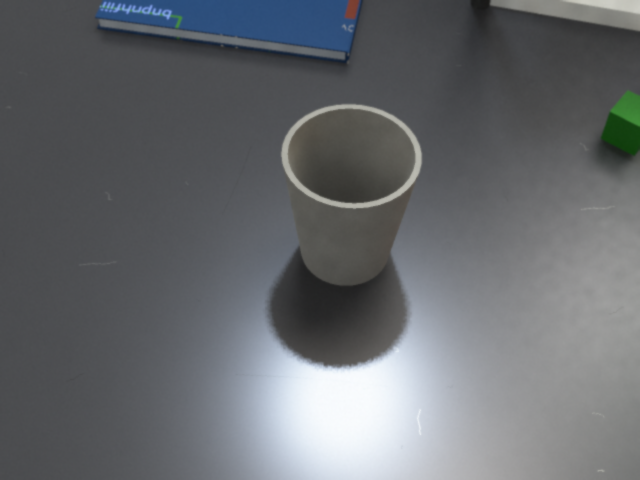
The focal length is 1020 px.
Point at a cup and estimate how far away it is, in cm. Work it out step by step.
Position in the image: (349, 172)
Edges: (310, 270), (369, 107)
Span in pixels = √((369 - 310)² + (270 - 107)²) = 173 px
Actual span ≈ 9.2 cm
Distance from the camera = focal length × actual span / span in pixels = 1020 × 9.2 / 173 = 54.2 cm
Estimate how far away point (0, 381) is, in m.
0.504
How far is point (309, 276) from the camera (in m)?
0.547
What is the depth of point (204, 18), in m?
0.658
